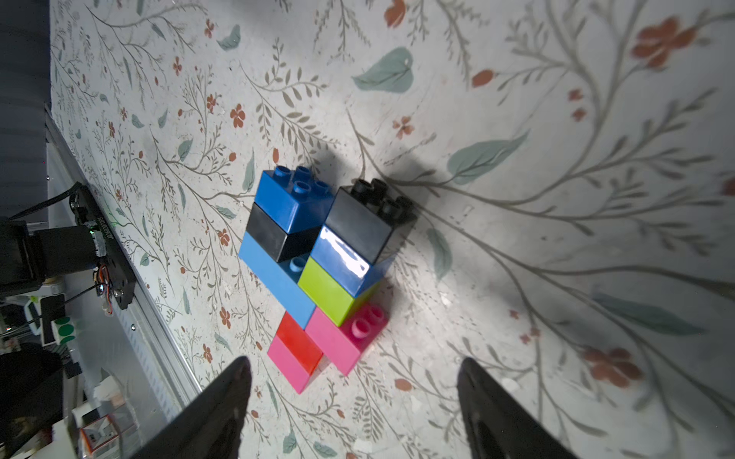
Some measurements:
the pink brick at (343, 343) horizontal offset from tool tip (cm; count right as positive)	-0.8
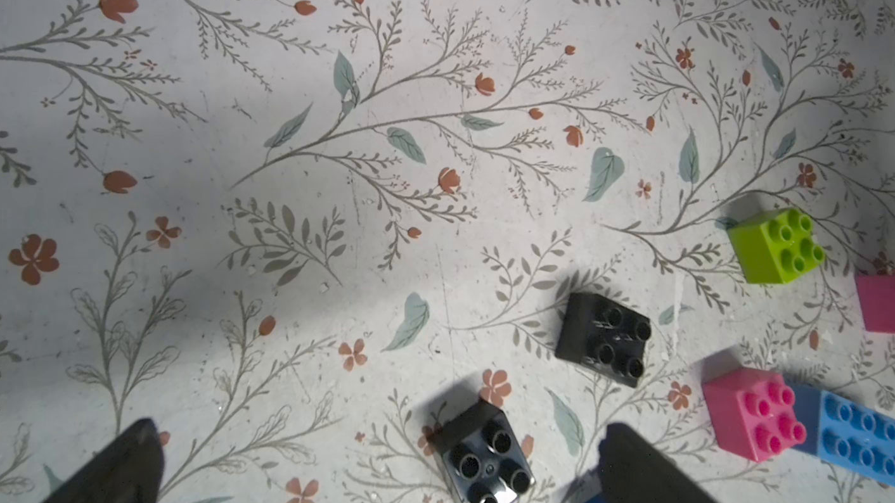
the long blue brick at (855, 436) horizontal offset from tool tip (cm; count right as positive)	+24.2
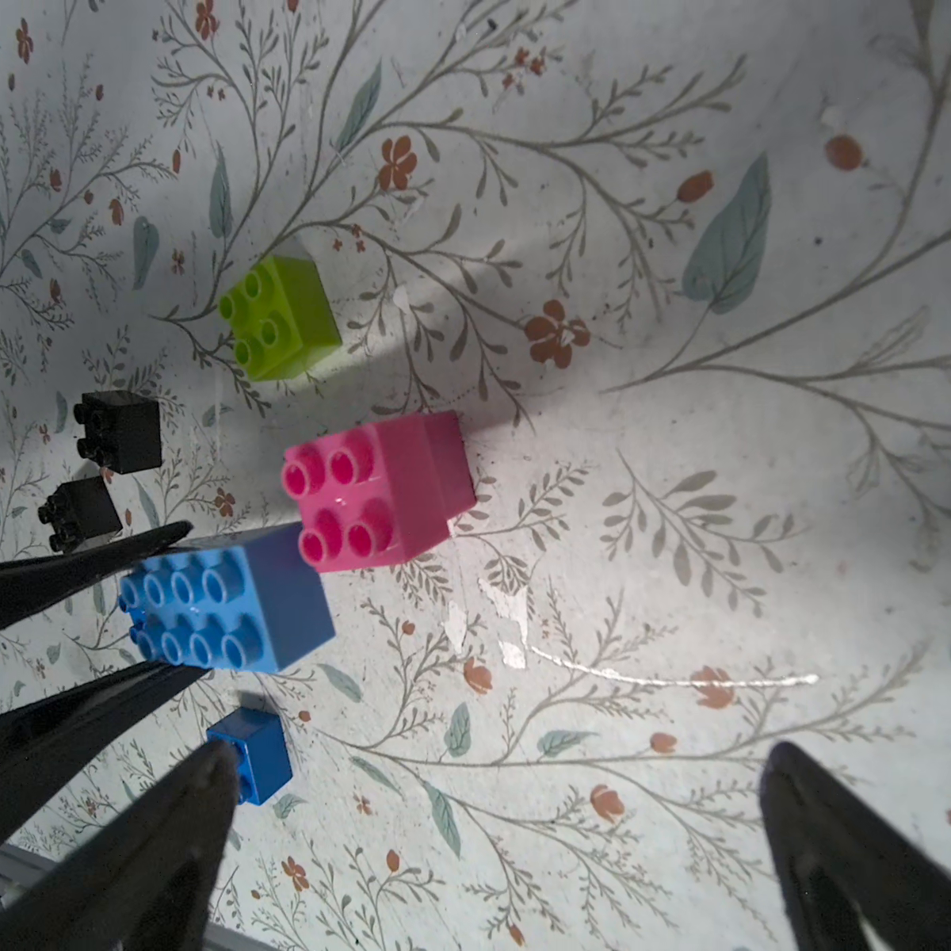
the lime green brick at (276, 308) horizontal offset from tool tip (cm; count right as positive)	-8.0
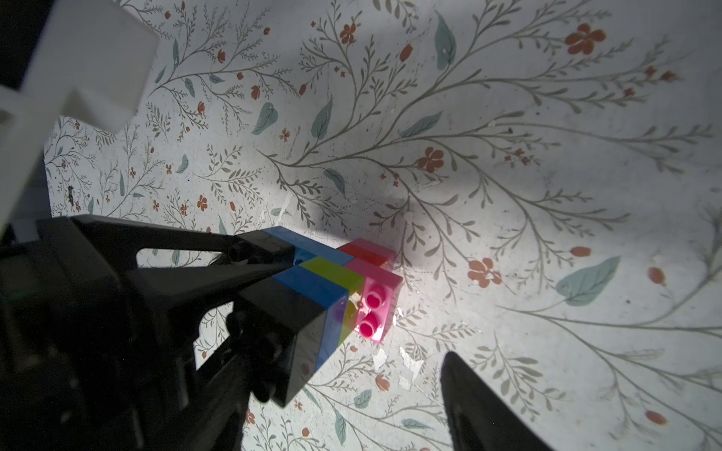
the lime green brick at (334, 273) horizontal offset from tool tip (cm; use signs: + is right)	-0.9
